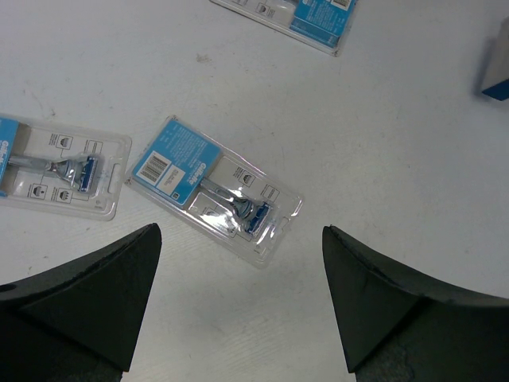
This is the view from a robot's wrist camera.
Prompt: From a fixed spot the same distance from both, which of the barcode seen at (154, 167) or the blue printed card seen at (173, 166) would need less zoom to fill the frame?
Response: the blue printed card

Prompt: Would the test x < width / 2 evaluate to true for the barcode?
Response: yes

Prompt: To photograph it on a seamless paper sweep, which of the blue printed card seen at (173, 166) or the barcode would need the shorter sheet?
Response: the barcode

